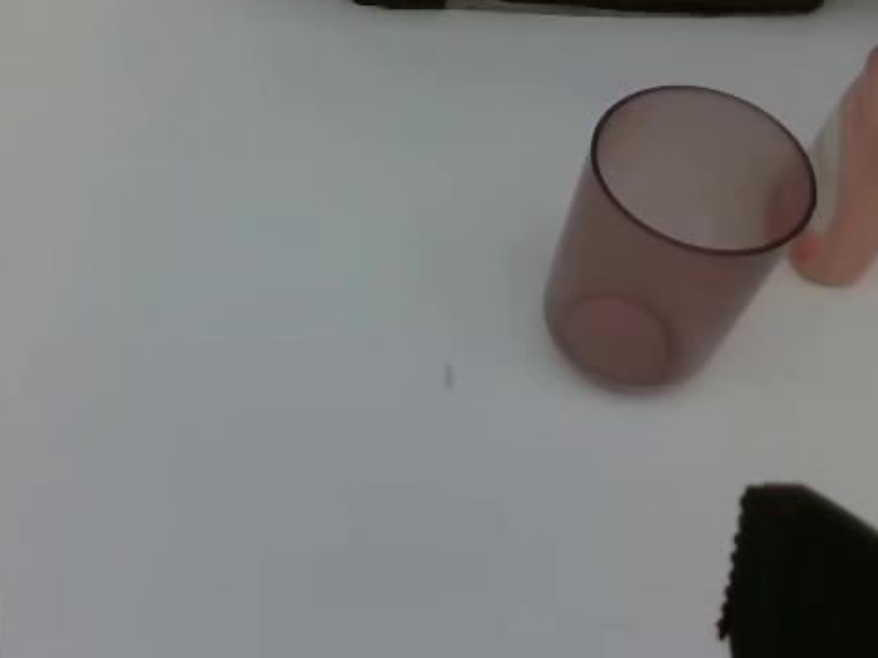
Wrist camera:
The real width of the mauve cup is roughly 7 centimetres.
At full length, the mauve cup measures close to 11 centimetres.
